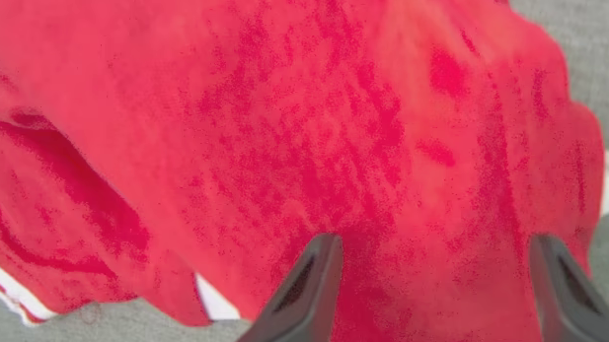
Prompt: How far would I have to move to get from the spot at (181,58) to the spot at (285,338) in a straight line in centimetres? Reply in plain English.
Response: Straight line: 7 cm.

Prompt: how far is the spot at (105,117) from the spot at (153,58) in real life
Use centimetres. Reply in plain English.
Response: The distance is about 2 cm.

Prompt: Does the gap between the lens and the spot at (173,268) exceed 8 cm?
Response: yes

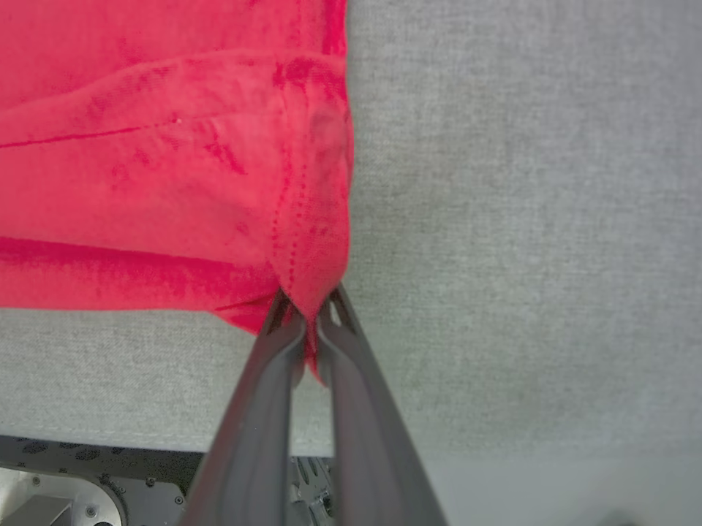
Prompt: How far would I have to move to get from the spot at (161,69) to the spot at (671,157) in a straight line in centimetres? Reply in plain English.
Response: Straight line: 18 cm.

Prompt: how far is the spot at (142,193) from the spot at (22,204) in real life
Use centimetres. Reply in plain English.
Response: The distance is about 4 cm.

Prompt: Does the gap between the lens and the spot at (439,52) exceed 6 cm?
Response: yes

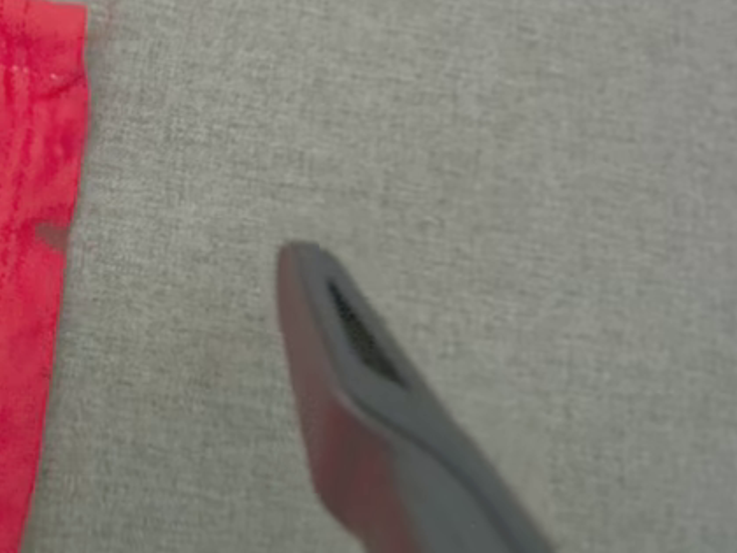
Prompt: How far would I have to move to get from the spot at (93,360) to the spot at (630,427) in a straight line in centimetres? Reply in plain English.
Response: Straight line: 12 cm.

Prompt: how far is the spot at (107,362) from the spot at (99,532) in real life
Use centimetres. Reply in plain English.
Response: The distance is about 3 cm.

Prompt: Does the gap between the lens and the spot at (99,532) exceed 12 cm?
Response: yes

